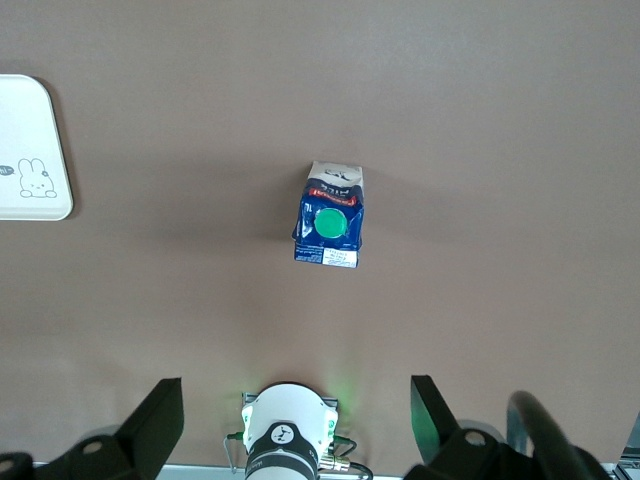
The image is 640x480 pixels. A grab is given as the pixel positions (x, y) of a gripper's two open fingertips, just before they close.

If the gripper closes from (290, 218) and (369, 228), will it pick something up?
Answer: Yes

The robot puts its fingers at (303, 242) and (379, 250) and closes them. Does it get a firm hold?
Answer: No

